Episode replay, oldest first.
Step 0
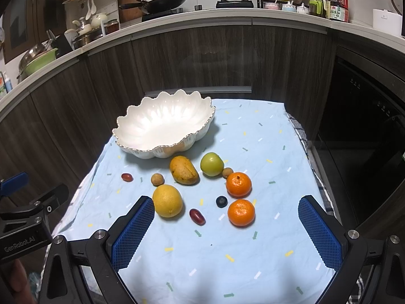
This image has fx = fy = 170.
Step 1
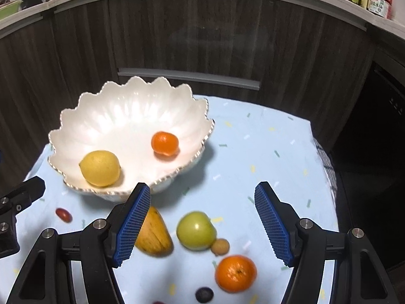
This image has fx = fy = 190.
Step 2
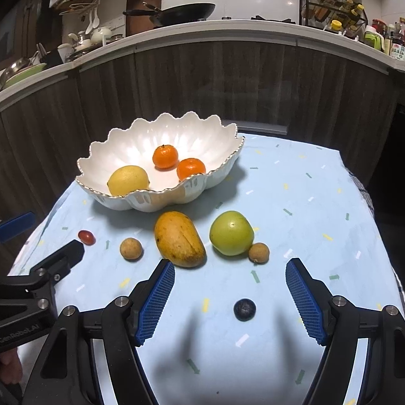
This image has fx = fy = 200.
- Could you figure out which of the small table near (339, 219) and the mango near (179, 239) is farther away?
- The small table, I'd say.
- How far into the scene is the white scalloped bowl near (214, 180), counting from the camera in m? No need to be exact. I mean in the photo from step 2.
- I'd estimate 0.26 m.
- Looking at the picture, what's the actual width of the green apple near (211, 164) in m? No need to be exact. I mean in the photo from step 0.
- 0.05 m, roughly.
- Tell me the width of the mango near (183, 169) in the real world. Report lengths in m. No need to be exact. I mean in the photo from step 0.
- Roughly 0.05 m.
